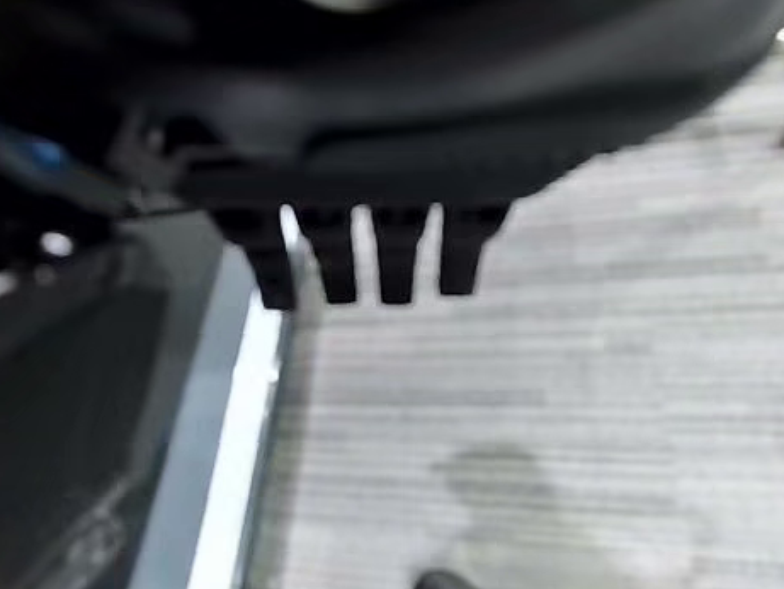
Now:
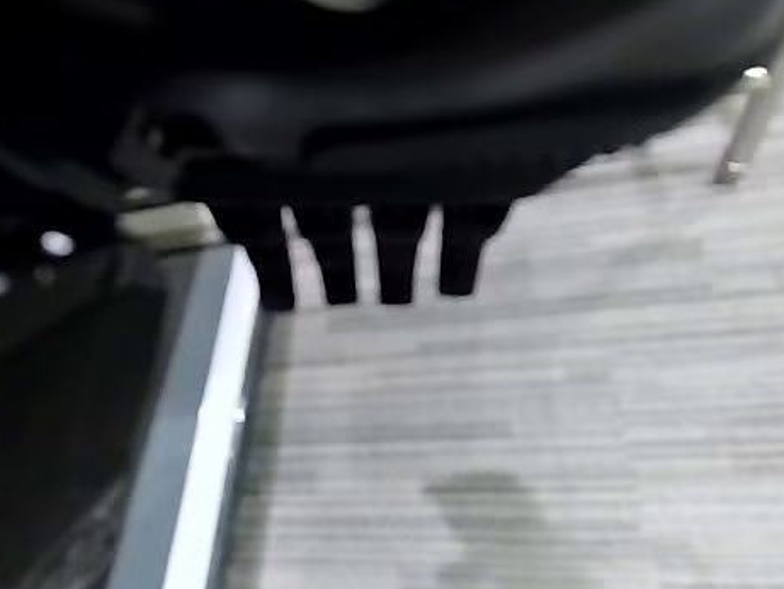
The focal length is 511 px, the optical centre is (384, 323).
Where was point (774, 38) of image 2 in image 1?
on the gripper
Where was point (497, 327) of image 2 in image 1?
[535, 293]
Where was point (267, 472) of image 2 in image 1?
[299, 430]
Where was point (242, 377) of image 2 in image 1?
[276, 337]
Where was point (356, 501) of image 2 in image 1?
[386, 461]
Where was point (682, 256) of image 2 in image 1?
[738, 224]
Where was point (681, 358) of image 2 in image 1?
[728, 331]
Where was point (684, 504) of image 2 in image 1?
[721, 481]
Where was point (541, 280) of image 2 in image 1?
[584, 245]
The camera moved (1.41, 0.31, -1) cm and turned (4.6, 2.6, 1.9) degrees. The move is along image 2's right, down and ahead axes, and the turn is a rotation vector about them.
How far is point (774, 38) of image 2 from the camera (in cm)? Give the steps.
In image 1: it moves with the camera, so can't triangulate
Depth ≈ 5.4 cm
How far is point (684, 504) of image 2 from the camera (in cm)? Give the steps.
In image 1: (721, 481)
Lens distortion: small
Without the rotation = (721, 481) rotated by (-4.6, -2.6, -1.9) degrees = (703, 511)
Disparity in x = 703 − 684 = 19 px
Pixels from centre = 703 − 384 = 319 px
Depth = (focal length × move right − pixels from centre × move ahead) / disparity = (511 × 1.41 − 319 × (-1)) / 19 = (720.51 − (-319)) / 19 = 1039.51 / 19 = 54.7 cm
